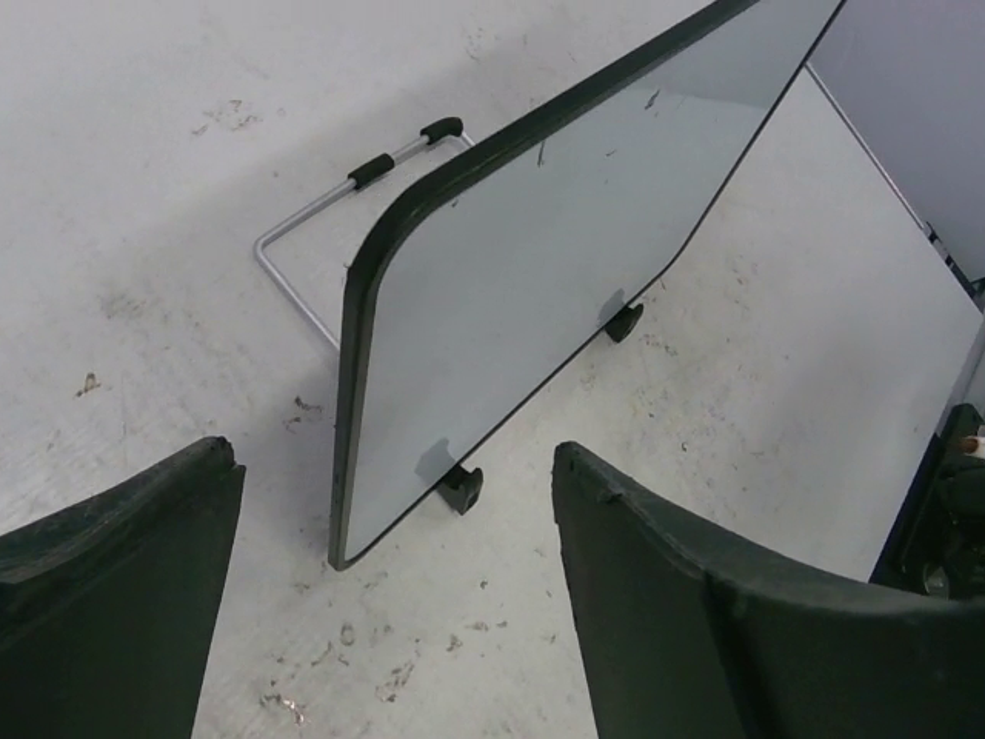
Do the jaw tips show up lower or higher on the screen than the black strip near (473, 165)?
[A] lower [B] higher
A
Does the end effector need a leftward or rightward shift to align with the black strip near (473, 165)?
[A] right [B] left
A
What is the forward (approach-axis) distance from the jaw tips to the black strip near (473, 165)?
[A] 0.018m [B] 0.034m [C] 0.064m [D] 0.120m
B
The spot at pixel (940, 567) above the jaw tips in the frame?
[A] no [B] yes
A
